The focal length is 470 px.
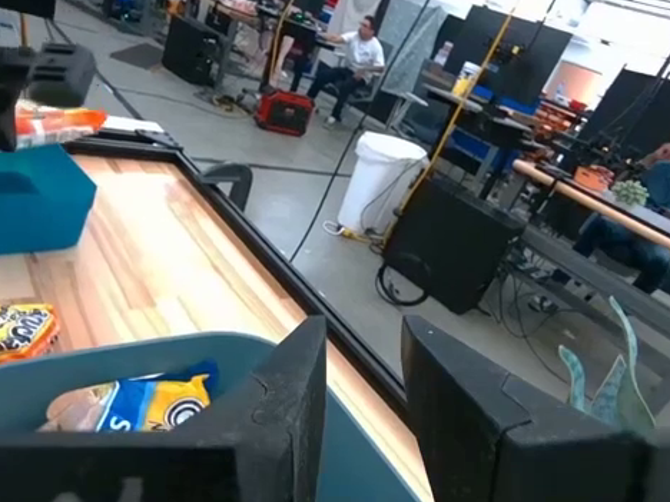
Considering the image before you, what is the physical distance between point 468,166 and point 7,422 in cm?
416.9

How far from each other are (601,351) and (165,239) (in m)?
2.901

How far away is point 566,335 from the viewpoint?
9.101ft

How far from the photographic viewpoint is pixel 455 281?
2459 mm

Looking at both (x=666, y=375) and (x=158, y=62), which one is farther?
(x=158, y=62)

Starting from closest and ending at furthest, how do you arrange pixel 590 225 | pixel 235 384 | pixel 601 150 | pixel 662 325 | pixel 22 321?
pixel 235 384, pixel 22 321, pixel 662 325, pixel 590 225, pixel 601 150

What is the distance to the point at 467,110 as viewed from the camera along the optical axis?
2.821 metres

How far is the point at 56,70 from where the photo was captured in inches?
13.27

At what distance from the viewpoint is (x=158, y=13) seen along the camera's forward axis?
5.487 m

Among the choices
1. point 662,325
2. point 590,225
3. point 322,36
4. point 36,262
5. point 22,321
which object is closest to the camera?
point 22,321

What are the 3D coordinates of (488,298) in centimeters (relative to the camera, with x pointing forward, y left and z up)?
(283.3, -93.4, -28.7)

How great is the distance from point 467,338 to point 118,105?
9.826ft

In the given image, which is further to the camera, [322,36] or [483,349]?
[322,36]

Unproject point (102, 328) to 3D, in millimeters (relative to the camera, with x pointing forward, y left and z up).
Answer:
(390, 199, -66)

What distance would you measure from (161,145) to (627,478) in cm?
80.7

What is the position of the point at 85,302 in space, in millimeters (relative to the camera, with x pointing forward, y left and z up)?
(408, 224, -46)

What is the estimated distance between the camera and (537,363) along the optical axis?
7.717 ft

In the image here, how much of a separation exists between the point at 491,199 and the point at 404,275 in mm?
1153

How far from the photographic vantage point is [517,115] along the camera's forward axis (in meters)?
2.904

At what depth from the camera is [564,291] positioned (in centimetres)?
260.8

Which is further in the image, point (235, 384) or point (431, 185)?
point (431, 185)

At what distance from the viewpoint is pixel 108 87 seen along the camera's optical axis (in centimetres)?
367.8

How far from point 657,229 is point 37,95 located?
2450 mm
